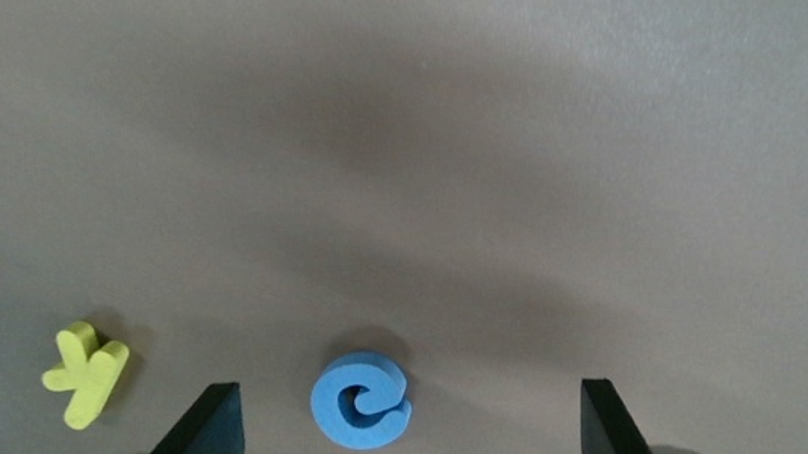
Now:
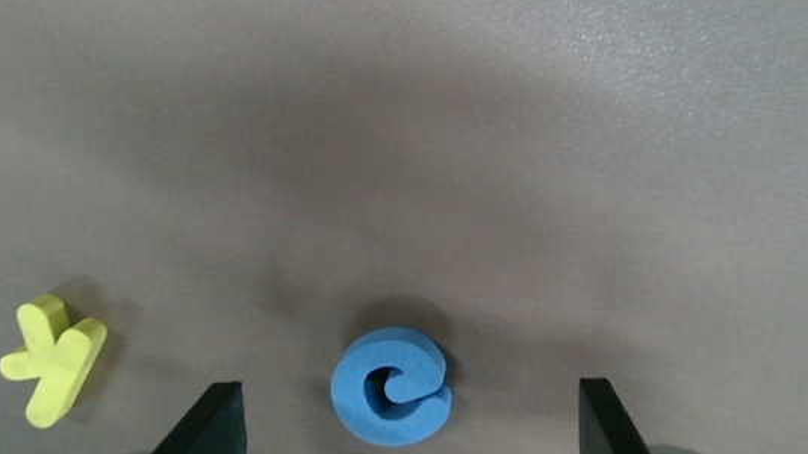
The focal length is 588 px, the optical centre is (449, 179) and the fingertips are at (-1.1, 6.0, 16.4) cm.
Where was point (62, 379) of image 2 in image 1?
[93, 391]
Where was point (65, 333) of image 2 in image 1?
[95, 354]
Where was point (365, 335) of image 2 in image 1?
[338, 358]
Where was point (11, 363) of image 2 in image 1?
[52, 377]
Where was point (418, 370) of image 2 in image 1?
[381, 388]
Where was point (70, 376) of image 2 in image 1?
[99, 388]
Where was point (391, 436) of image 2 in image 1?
[361, 441]
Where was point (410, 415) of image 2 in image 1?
[376, 424]
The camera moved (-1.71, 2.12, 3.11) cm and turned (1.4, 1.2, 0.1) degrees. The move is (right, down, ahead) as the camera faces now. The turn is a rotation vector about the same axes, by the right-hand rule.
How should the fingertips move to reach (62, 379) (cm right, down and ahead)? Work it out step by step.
In image 1: (93, 391)
Lens distortion: small, but the point shifts too little to triangulate reliably
Depth by eye ≈ 15.9 cm
Right of the camera ≈ -10.6 cm
Down from the camera ≈ 5.5 cm
Offset = (right, down, depth) - fingertips = (-10.6, 5.5, 15.9) - (-1.1, 6.0, 16.4) = (-9.5, -0.5, -0.5) cm
Between the fingers? no
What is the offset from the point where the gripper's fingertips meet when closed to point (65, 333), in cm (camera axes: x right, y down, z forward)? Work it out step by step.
In image 1: (95, 354)
Lens distortion: small
With the camera's turn undone = (95, 354) rotated by (-1.4, -1.2, -0.1) degrees = (76, 373)
Parallax in y = 373 - 333 = 40 px
Pixels from centre = 373 - 179 = 194 px
Depth = (focal length * move down - pixels from centre * move ahead) / parallax = (588 * 2.12 - 194 * 3.11) / 40 = (1246.56 - 603.34) / 40 = 643.22 / 40 = 16.1 cm
Right of the camera = (x - centre x) * depth / focal length = (65 - 449) * 16.1 / 588 = -10.5 cm
Down from the camera = (y - centre y) * depth / focal length = (333 - 179) * 16.1 / 588 = 4.2 cm
Offset = (right, down, depth) - fingertips = (-10.5, 4.2, 16.1) - (-1.1, 6.0, 16.4) = (-9.4, -1.8, -0.3) cm
Between the fingers? no
